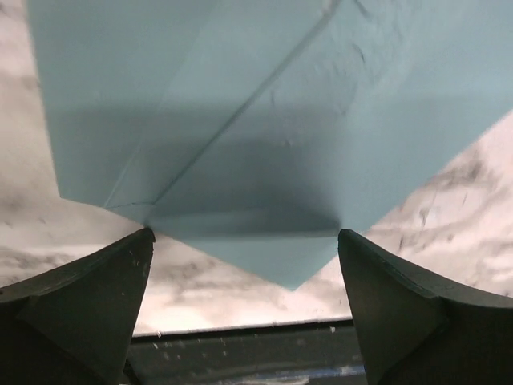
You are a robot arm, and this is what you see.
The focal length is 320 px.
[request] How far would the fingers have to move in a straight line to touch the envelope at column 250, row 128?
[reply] 5 centimeters
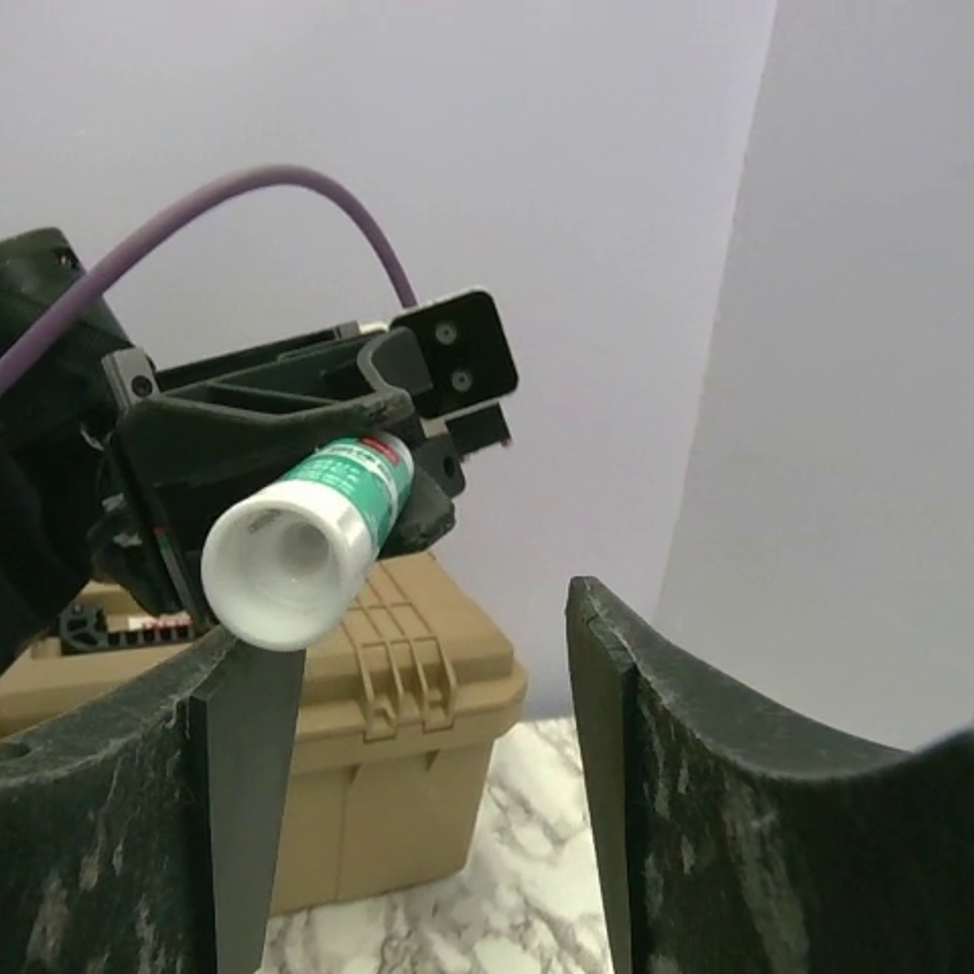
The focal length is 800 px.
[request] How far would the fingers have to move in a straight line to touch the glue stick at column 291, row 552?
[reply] 5 centimeters
